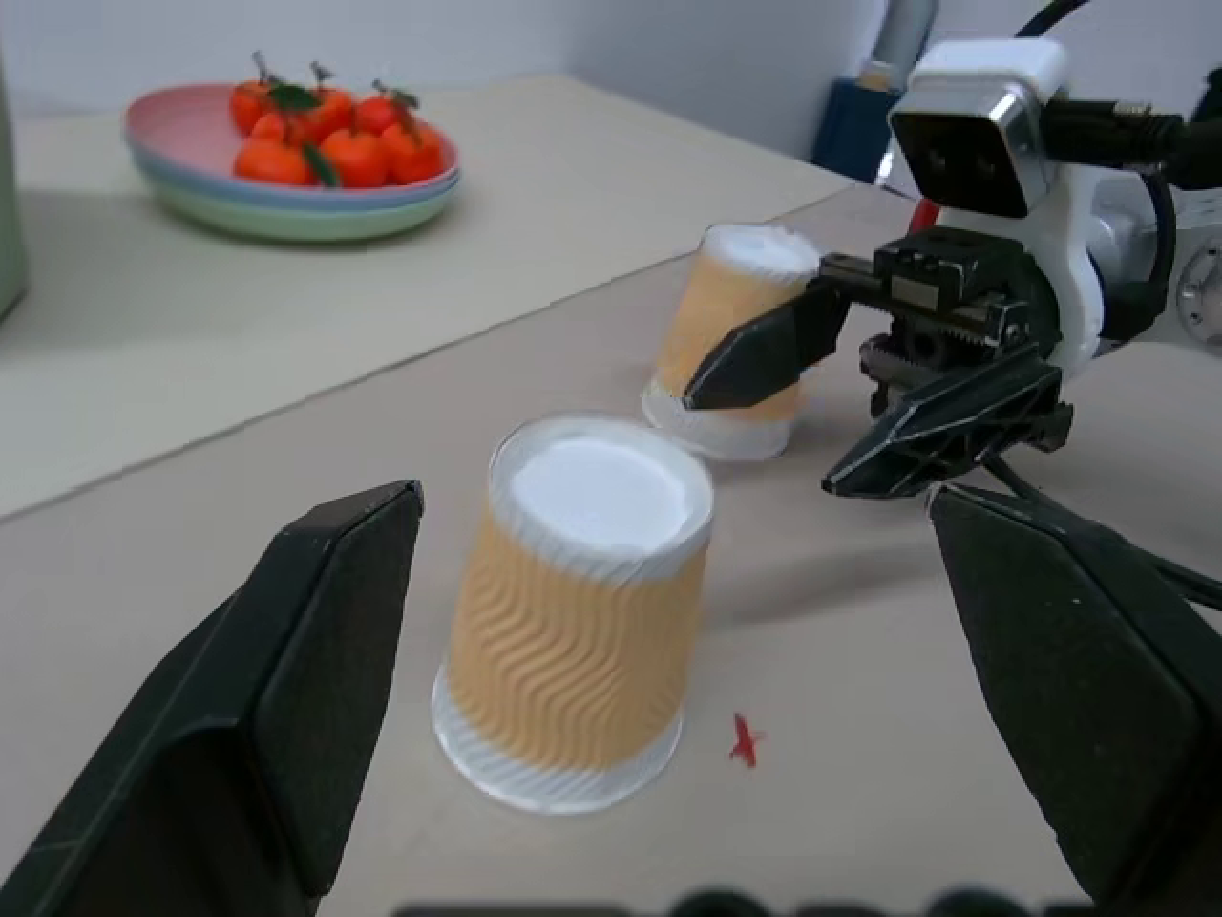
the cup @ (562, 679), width around 5.8 cm
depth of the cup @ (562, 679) around 16.7 cm
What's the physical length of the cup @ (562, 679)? around 10.1 cm
